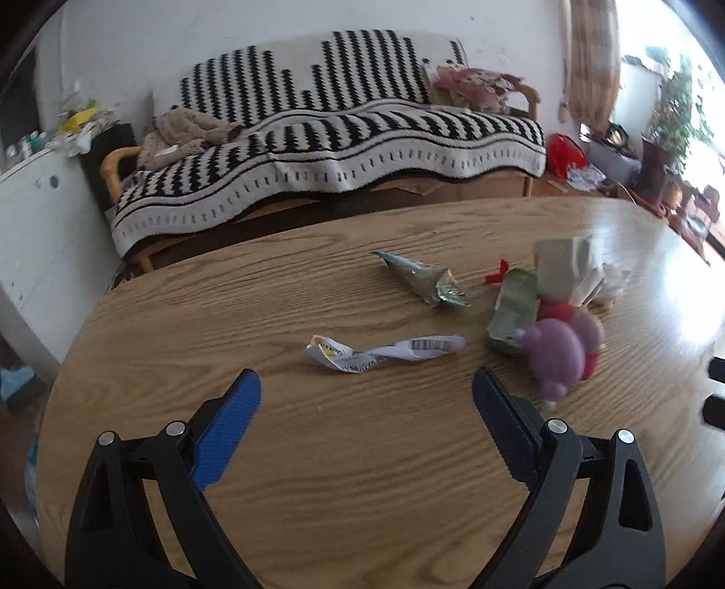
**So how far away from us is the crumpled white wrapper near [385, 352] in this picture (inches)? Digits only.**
7.5

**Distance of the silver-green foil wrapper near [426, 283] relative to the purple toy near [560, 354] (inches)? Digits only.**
4.9

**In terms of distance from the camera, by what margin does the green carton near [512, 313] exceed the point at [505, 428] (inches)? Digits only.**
4.4

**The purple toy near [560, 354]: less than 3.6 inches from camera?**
No

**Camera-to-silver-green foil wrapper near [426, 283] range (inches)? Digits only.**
9.2

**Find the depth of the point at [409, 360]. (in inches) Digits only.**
7.4

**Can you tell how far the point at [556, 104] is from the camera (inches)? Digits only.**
55.1

